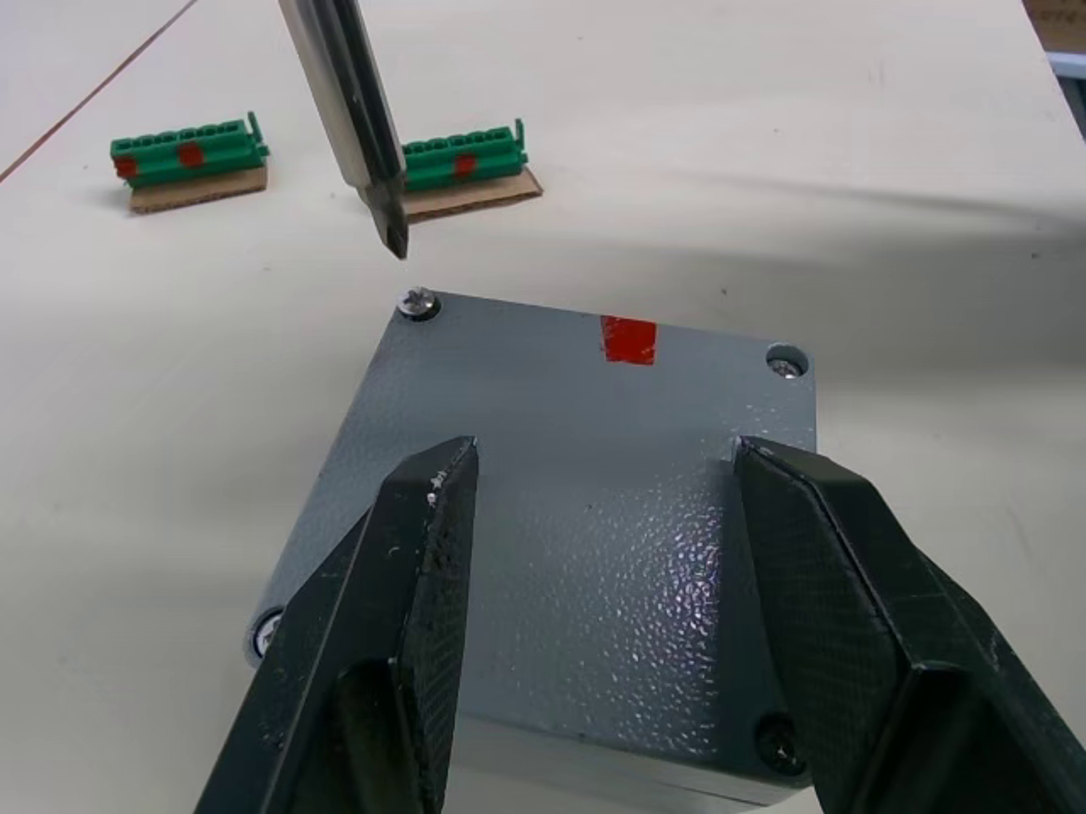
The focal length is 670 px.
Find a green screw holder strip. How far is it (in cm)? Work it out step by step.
Pixel: (484, 153)
Opposite edges: (461, 135), (468, 180)
Span in pixels = sqrt((468 - 461)^2 + (180 - 135)^2) = 46 px
Actual span: about 1.5 cm
Distance = focal length * actual span / span in pixels = 670 * 1.5 / 46 = 21.8 cm
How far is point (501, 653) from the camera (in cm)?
8.5
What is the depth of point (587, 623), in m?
0.086
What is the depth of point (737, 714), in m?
0.086
